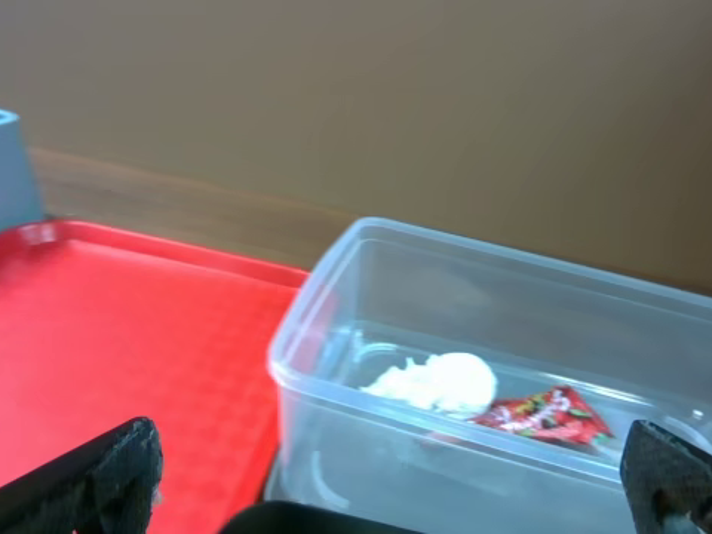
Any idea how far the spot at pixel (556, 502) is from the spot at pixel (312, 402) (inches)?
Approx. 4.7 in.
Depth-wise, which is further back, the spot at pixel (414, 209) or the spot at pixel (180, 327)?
The spot at pixel (414, 209).
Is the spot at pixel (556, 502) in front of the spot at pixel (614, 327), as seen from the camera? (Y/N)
Y.
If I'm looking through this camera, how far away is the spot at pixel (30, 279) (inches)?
Approx. 16.0 in.
